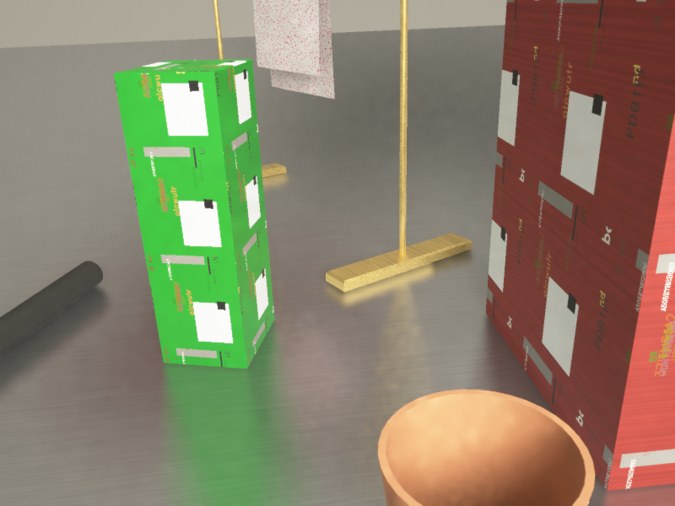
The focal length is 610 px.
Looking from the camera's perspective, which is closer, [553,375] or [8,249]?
[553,375]

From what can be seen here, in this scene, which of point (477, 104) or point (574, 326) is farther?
point (477, 104)

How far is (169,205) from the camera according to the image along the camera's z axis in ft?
1.308

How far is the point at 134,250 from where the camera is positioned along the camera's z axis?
65.9cm

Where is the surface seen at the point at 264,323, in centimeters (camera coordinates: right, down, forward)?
(-5.7, 5.5, 47.8)

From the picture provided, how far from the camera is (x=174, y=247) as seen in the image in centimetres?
41.0

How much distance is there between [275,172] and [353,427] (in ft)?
1.946

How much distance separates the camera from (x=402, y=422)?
245 millimetres

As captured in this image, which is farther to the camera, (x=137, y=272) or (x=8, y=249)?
(x=8, y=249)

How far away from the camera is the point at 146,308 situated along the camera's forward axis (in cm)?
53.4

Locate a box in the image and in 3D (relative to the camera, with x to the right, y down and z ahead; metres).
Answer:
(200, 206), at (-0.089, -0.030, 0.395)

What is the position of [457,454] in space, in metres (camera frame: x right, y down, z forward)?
(0.052, 0.087, 0.263)

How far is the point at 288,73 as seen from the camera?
2.313 ft

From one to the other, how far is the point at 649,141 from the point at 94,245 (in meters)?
0.581

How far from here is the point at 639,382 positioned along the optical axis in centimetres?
29.5

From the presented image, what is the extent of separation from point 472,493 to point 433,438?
0.035 meters

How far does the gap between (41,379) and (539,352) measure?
1.144ft

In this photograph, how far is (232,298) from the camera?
0.418 metres
